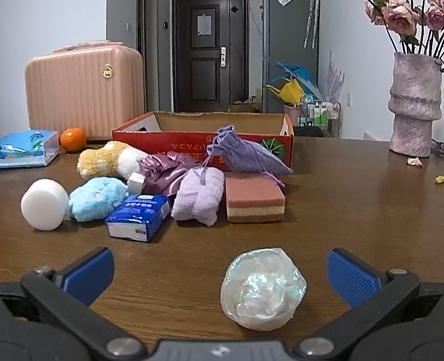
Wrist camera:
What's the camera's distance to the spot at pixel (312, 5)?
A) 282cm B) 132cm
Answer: A
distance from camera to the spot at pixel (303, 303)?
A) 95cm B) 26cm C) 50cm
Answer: B
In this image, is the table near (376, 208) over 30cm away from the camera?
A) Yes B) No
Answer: A
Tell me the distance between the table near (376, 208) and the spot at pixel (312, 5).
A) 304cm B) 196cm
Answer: A
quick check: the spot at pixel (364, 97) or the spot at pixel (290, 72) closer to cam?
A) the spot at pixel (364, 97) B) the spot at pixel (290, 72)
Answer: A
